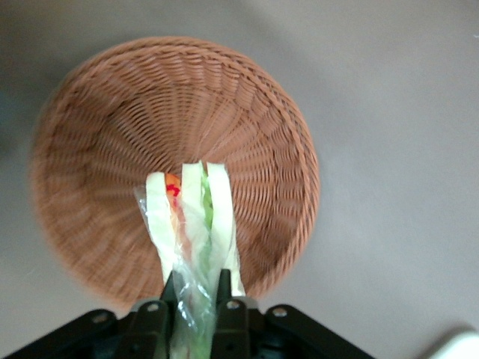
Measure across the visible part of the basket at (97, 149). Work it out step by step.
Real size ~ 28.7 cm
Opposite edges: (33, 182), (317, 157)
Size in the image = sqrt((317 - 33)**2 + (182 - 157)**2) = 285 px
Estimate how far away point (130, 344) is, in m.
0.085
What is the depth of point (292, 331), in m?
0.098
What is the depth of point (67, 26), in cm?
31.6
